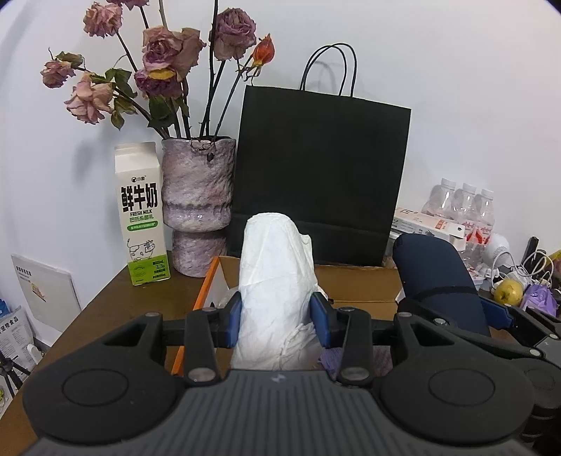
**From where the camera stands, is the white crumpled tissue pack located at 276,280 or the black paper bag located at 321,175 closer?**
white crumpled tissue pack

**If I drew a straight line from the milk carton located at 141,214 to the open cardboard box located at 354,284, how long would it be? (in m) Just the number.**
0.360

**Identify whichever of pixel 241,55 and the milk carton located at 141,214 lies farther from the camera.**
milk carton located at 141,214

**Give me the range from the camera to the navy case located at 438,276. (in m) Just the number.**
0.165

